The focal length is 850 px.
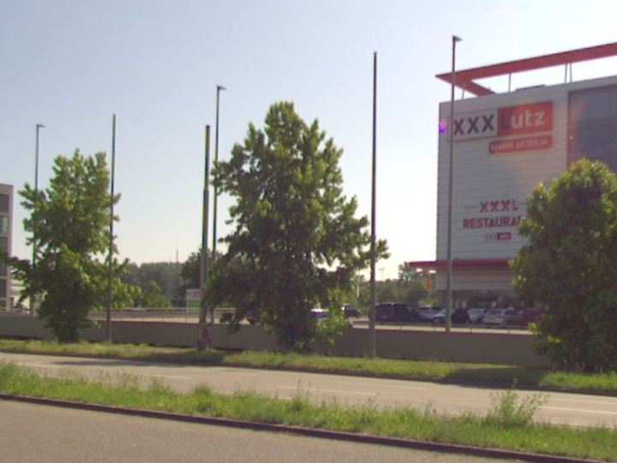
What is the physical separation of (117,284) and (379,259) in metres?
16.1

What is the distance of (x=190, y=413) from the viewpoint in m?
10.9

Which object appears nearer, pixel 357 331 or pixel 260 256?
pixel 260 256

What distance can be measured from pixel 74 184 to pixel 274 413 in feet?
130

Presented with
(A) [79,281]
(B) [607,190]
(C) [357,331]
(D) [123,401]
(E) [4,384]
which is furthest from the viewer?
(A) [79,281]

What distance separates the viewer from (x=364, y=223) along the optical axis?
35.9m

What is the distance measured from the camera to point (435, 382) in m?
23.8

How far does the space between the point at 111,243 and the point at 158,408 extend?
32.5 meters

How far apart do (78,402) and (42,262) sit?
3617 centimetres

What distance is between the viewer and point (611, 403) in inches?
704

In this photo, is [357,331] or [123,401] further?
[357,331]

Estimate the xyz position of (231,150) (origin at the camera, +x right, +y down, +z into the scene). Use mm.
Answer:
(-3205, -3278, 36092)

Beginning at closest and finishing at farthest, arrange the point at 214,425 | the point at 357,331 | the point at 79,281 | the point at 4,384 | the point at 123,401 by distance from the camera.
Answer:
1. the point at 214,425
2. the point at 123,401
3. the point at 4,384
4. the point at 357,331
5. the point at 79,281

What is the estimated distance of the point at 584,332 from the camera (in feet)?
87.6

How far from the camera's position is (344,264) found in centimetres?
3491

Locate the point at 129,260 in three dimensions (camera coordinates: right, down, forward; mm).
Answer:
(-9882, 1579, 47155)

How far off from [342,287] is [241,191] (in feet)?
19.0

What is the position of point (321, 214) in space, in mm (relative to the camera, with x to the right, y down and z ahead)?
(516, -619, 34129)

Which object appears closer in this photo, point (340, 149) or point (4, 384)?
point (4, 384)

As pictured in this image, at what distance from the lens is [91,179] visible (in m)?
46.9

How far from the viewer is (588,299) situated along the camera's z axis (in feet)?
85.7

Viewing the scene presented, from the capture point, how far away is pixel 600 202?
26.5 meters

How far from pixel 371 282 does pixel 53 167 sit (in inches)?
892
